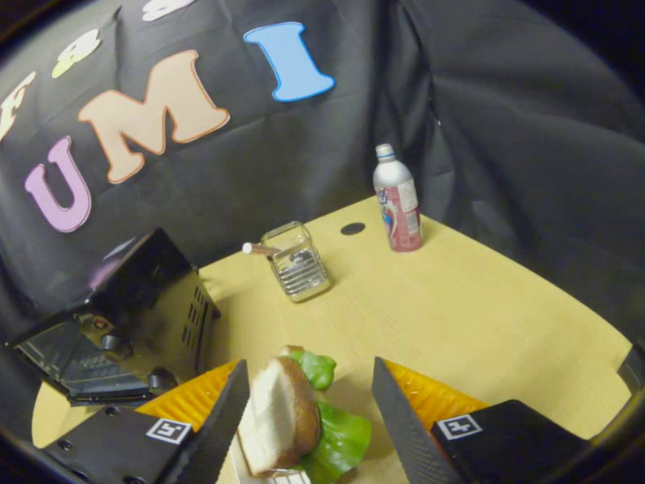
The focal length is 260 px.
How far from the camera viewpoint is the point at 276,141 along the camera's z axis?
2.178 ft

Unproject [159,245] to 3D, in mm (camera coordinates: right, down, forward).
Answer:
(-249, 2, 346)

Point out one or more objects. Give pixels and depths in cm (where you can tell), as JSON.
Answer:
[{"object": "toaster oven", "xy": [132, 323], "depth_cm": 21.4}, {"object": "table", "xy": [476, 315], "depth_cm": 28.0}, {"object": "sandwich", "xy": [282, 426]}]

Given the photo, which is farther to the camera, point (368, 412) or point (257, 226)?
point (257, 226)

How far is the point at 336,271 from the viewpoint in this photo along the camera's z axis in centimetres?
45.8

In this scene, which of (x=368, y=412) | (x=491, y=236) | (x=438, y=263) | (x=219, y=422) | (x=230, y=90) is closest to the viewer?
(x=219, y=422)

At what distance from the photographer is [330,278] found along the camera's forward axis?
1.455 feet

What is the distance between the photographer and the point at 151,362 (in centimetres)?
21.5

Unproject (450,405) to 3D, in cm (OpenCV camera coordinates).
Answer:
(5.4, 7.5, 7.7)

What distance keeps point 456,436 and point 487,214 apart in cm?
83.6

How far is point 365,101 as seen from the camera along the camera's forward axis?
0.638m

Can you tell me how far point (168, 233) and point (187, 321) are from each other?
0.484 m

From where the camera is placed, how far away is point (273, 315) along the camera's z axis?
39.4 centimetres

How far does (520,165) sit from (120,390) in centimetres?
100.9

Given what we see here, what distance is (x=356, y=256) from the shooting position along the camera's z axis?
0.483 m

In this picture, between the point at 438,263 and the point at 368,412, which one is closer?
the point at 368,412

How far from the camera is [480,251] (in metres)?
0.382

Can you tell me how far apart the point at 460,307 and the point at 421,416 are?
269mm
